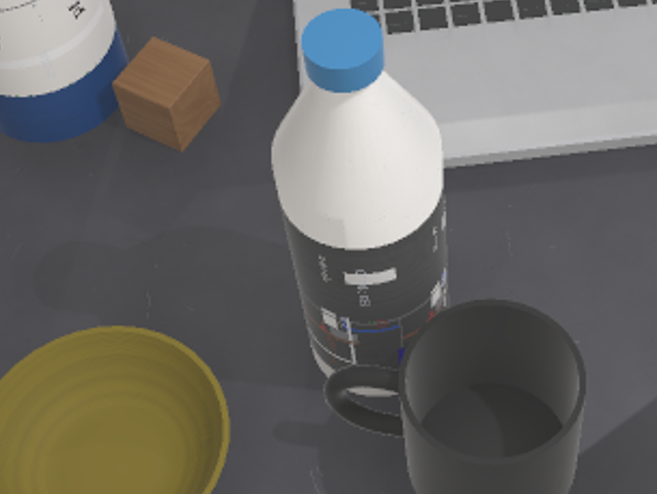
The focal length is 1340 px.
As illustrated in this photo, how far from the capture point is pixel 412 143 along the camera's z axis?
52.0cm

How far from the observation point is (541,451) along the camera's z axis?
0.540 metres

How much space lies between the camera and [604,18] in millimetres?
753

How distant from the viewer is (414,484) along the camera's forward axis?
612 millimetres

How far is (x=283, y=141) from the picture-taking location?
533 millimetres

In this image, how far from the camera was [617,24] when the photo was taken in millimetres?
750
